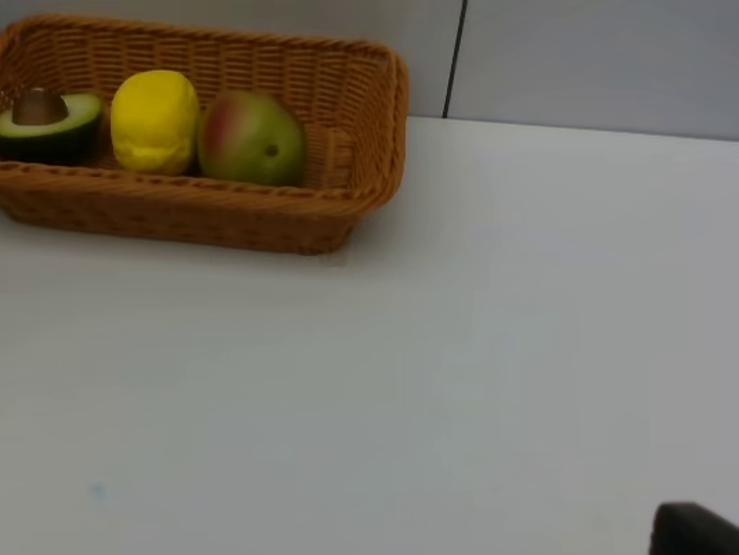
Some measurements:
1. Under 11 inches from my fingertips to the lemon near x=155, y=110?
No
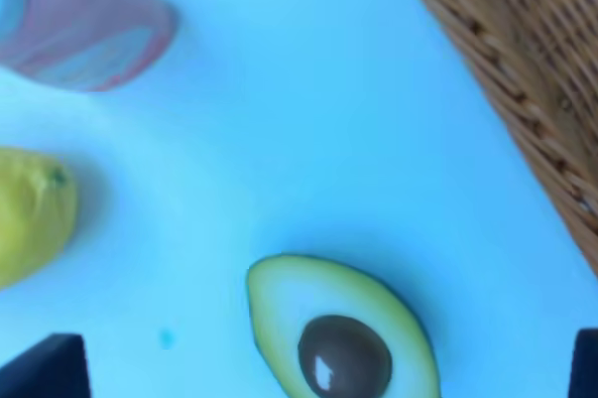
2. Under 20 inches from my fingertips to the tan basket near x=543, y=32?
Yes
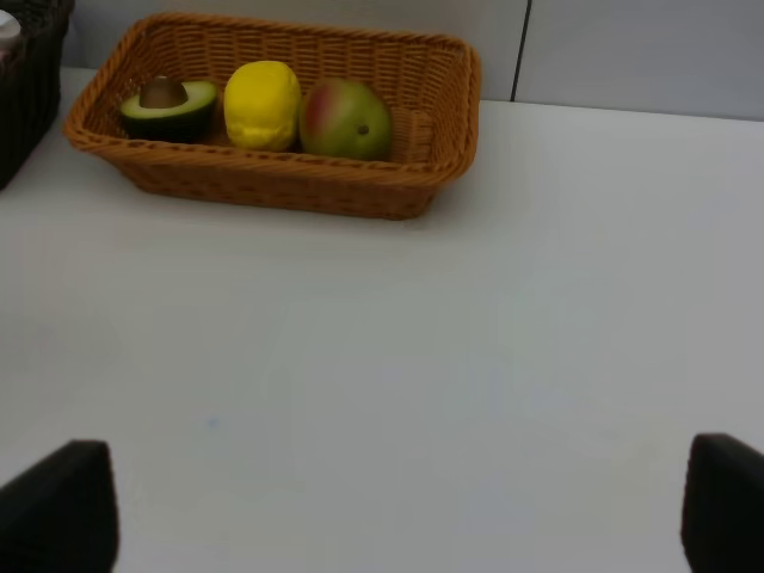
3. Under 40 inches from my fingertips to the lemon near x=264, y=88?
Yes
